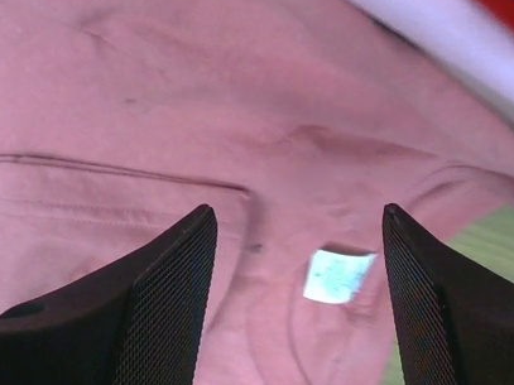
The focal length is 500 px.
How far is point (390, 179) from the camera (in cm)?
21.0
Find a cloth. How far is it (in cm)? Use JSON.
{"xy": [124, 66], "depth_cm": 19.0}
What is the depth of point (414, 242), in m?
0.110
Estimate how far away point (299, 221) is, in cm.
22.6
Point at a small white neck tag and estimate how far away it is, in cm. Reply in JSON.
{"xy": [336, 274], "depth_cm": 23.8}
